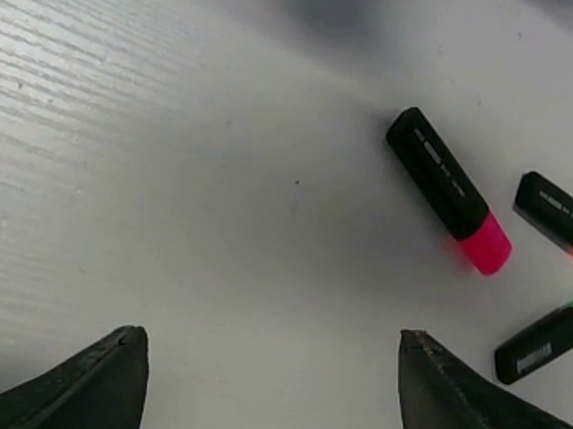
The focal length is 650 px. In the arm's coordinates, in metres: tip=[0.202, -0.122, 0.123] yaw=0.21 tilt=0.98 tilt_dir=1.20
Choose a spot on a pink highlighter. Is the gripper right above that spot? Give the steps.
Pink highlighter: at (413, 141)
Where the gripper would land: (84, 290)
Gap right in the picture ≈ 0.158 m
Gap up in the picture ≈ 0.060 m
Picture right, in the arm's axes = (cos(yaw), sin(yaw)) = (cos(0.21), sin(0.21)) = (0.978, 0.208)
Picture up, in the arm's axes = (-sin(yaw), cos(yaw)) = (-0.208, 0.978)
Move = gap right × picture right + gap up × picture up = 0.158 × (0.978, 0.208) + 0.060 × (-0.208, 0.978) = (0.142, 0.092) m
New position = tip + move = (0.202, -0.122) + (0.142, 0.092) = (0.344, -0.030) m
Distance to move = √(0.142² + 0.092²) = 0.169 m
Lined up (within 0.02 m)? 0.169 ≥ 0.02, so no
